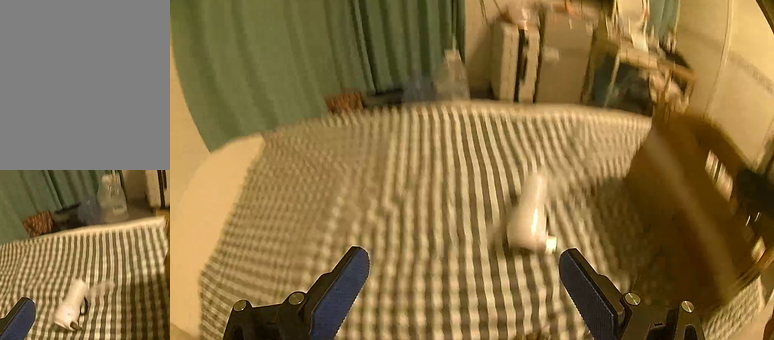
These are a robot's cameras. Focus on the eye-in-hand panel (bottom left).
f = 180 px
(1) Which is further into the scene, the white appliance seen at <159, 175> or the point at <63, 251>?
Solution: the white appliance seen at <159, 175>
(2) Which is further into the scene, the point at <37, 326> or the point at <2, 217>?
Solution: the point at <2, 217>
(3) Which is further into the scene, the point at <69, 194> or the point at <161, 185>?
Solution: the point at <69, 194>
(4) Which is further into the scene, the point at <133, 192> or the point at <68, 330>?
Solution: the point at <133, 192>
